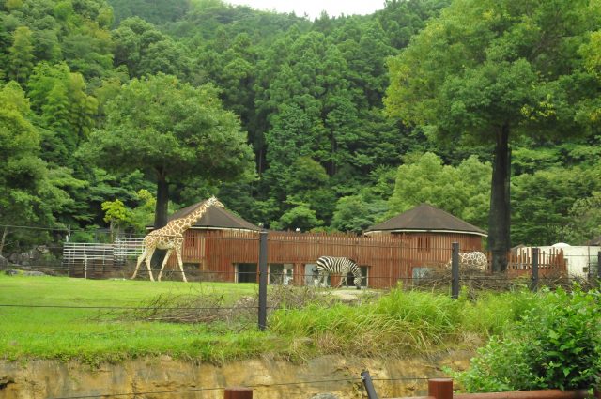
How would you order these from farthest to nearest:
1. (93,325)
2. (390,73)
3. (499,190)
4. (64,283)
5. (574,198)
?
1. (574,198)
2. (390,73)
3. (499,190)
4. (64,283)
5. (93,325)

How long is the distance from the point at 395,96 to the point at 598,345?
28578mm

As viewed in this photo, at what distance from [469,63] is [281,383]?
2121 cm

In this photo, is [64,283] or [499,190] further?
[499,190]

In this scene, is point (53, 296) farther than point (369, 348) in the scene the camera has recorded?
Yes

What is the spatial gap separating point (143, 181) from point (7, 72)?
17439mm

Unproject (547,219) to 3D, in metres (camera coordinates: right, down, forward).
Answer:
(16.72, 1.33, 52.69)

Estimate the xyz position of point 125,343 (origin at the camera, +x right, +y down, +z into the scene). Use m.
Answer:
(-2.65, 2.17, 11.80)

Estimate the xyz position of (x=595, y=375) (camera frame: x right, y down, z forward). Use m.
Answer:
(2.75, 1.64, 7.27)

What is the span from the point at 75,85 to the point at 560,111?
51.1 meters

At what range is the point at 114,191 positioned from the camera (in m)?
66.6

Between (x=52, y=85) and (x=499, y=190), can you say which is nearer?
(x=499, y=190)

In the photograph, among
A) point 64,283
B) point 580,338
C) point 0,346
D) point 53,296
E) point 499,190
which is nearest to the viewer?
point 580,338

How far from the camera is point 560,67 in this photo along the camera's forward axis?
29.8 meters

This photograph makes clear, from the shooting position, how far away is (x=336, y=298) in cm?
1625

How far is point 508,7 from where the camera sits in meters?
30.0

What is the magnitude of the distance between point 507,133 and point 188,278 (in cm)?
1440

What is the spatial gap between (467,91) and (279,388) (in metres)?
18.2

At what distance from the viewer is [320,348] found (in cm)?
1322

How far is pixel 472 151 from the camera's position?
246ft

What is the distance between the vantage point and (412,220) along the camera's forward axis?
38.5m

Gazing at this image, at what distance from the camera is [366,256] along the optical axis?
1082 inches

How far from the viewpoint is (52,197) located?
50000 millimetres
